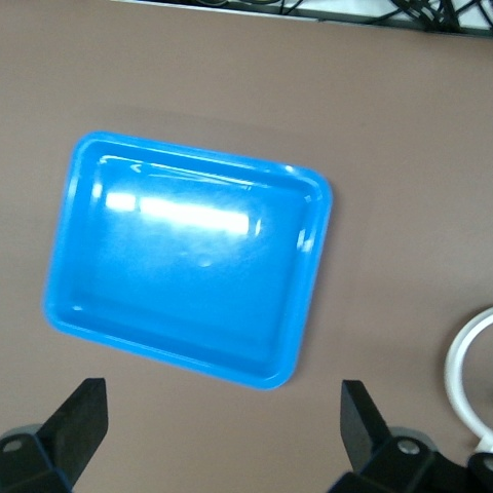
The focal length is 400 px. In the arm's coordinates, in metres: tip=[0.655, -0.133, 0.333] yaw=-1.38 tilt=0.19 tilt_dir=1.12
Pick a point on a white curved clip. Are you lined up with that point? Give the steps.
White curved clip: at (490, 442)
Where the gripper would land: (283, 308)
Error right in the image ≈ 0.227 m
Error up in the image ≈ -0.145 m
Image right, in the arm's axes = (cos(yaw), sin(yaw)) = (cos(-1.38), sin(-1.38)) = (0.190, -0.982)
Image up, in the arm's axes = (-sin(yaw), cos(yaw)) = (0.982, 0.190)
Move = error right · image right + error up · image up = 0.227 · (0.190, -0.982) + (-0.145) · (0.982, 0.190) = (-0.099, -0.250) m
Goal = tip + move = (0.655, -0.133) + (-0.099, -0.250) = (0.556, -0.383) m
Distance to move = √((-0.099)² + (-0.250)²) = 0.269 m
Lined up (within 0.02 m)? 0.269 ≥ 0.02, so no
